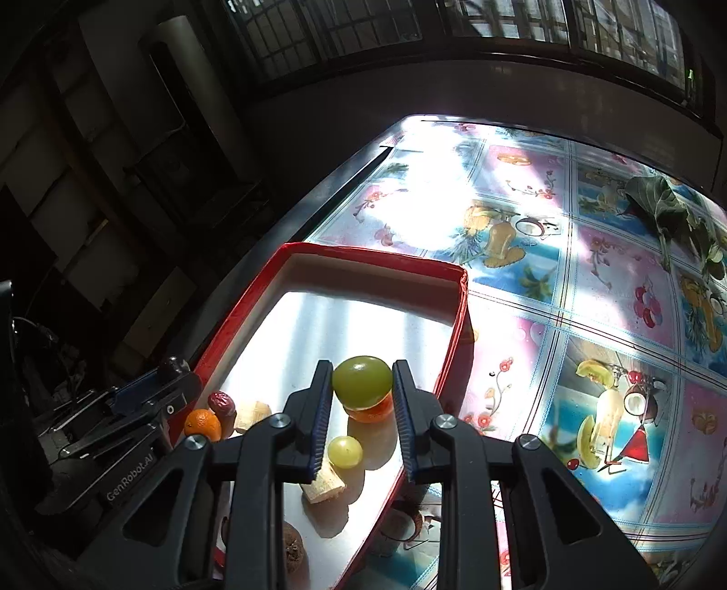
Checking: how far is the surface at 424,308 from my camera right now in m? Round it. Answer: 0.23 m
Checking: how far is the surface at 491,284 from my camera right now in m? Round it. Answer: 0.23 m
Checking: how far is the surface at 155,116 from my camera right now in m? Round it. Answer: 1.00 m
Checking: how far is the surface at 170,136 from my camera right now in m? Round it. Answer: 1.09 m
